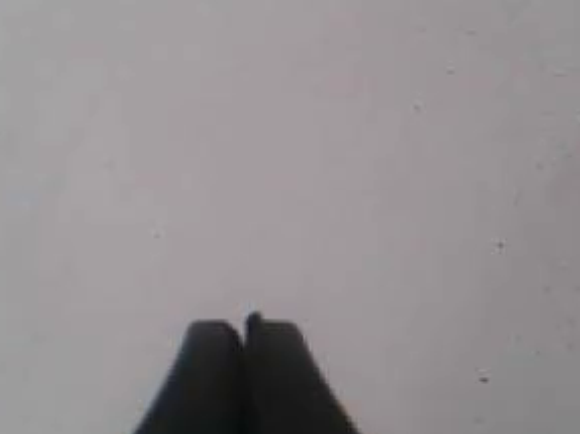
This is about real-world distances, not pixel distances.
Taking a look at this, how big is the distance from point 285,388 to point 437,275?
18.3 centimetres

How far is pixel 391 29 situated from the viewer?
0.336 meters

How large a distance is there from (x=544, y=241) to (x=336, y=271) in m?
0.058

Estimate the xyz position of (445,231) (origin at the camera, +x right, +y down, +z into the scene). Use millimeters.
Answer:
(44, 4, 285)

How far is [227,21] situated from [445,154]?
0.095 meters

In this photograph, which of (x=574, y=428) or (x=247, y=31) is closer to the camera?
(x=574, y=428)

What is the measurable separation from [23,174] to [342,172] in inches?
3.91

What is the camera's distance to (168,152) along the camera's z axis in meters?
0.308

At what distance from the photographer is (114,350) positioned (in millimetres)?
270

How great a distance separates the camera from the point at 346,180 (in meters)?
0.298

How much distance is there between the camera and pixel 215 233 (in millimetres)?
289

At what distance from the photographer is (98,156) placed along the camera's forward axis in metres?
0.309

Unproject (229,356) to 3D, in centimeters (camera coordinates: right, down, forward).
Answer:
(-0.6, 1.5, 10.6)

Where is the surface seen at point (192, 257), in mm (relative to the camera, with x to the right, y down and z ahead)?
(-28, 12, 285)

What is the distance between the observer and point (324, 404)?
0.318 ft

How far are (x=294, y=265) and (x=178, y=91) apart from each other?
0.079 metres

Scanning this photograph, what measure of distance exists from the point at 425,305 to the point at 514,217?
0.039 metres

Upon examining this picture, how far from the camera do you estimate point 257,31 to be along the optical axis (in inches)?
13.34

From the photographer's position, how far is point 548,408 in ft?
0.835
